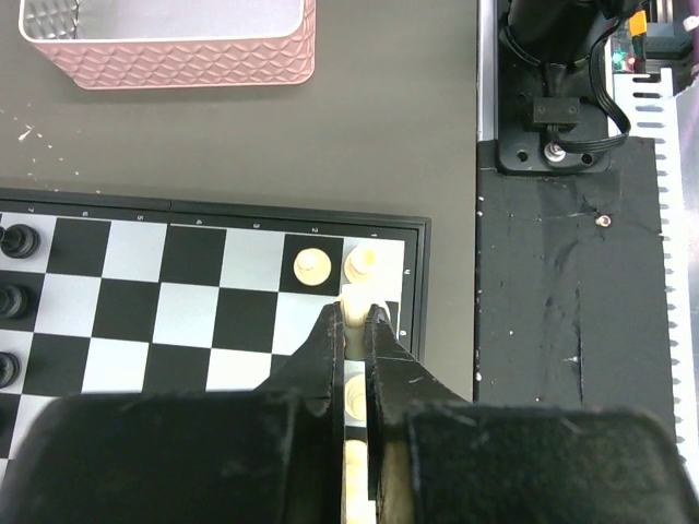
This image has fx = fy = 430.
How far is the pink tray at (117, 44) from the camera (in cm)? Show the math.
Physical span ≈ 16.7 cm
Edges: (32, 44), (314, 44)
Span in pixels = 314 − 32 = 282 px
Depth = focal length × physical span ÷ span in pixels = 430 × 16.7 ÷ 282 = 25.5 cm
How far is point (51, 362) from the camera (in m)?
0.246
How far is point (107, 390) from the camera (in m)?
0.242
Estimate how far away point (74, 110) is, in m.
0.295
